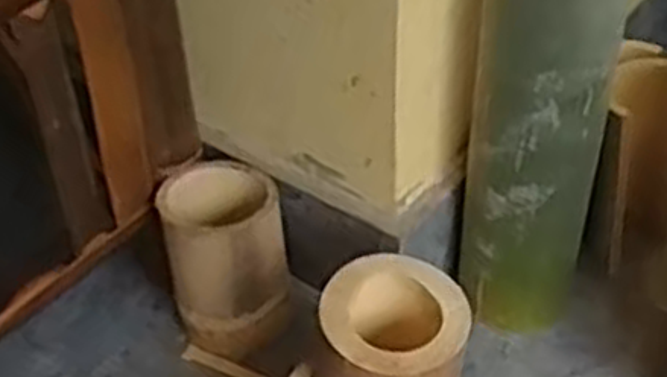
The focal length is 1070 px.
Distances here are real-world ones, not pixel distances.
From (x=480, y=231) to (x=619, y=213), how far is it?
12.4cm

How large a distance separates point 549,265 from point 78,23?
14.83 inches

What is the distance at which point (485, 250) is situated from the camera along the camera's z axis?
0.807m

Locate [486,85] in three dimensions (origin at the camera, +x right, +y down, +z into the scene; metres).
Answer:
(0.103, -0.068, 0.724)

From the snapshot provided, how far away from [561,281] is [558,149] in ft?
0.458

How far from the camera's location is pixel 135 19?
28.09 inches

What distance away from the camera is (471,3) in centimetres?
73.1

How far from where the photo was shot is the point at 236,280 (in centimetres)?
76.7

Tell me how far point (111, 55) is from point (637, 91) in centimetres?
39.7

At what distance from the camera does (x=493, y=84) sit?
716mm

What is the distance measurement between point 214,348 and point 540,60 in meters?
0.315

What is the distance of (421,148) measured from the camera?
2.525 ft

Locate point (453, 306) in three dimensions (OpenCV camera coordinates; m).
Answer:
(0.073, 0.072, 0.648)

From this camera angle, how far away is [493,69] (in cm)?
71.1

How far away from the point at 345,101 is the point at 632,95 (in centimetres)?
23.5

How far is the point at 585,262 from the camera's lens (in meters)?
0.840

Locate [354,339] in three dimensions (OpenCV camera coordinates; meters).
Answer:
(0.013, 0.088, 0.621)

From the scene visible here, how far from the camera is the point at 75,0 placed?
2.185ft
